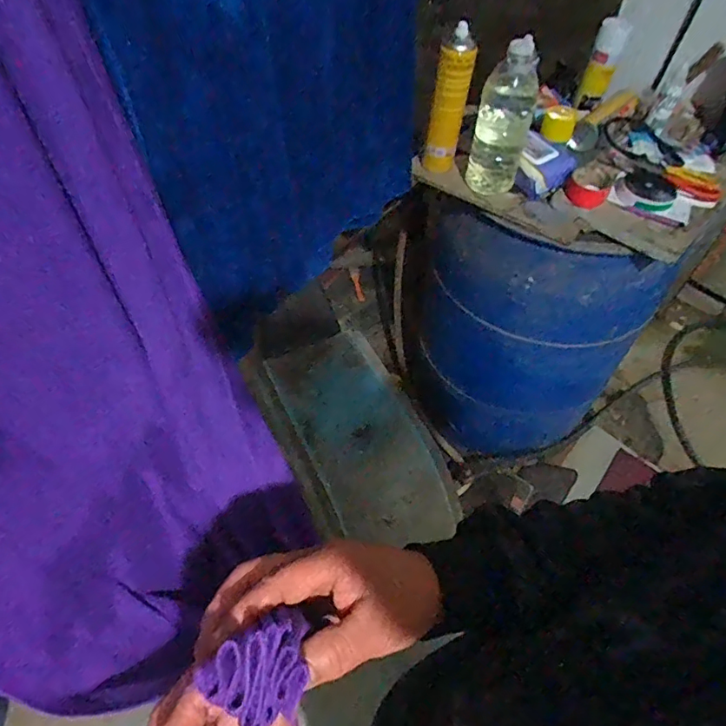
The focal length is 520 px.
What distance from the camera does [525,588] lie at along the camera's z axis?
0.36 m

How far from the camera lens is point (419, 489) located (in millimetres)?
1283

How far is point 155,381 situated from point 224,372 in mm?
64

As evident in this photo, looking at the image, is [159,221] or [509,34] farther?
[509,34]

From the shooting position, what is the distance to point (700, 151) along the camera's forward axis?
104.2 centimetres

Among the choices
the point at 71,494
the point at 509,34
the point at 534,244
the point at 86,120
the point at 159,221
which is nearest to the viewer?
the point at 86,120

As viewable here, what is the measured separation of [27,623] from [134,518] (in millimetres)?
123

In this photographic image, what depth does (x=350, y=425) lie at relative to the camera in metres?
1.34

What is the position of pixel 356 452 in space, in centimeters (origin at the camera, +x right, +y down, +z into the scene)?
(-1.7, 22.9, 131.9)

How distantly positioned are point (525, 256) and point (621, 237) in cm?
18.2

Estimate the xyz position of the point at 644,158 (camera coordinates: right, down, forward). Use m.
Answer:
(0.569, -0.413, 1.043)

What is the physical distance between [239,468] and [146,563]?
0.13 m

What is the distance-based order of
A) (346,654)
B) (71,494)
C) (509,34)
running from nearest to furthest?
(346,654) → (71,494) → (509,34)

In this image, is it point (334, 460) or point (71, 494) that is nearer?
point (71, 494)

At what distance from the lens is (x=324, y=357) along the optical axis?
1.44m

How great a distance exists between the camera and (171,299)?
465mm

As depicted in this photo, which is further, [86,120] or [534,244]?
[534,244]

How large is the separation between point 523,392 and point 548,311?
335 millimetres

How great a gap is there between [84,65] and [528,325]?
41.10 inches

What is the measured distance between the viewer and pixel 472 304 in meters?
1.29

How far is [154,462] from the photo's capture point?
51.9 centimetres

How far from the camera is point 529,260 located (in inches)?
42.09

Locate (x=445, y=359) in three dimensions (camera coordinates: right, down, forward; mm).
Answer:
(247, -9, 1553)
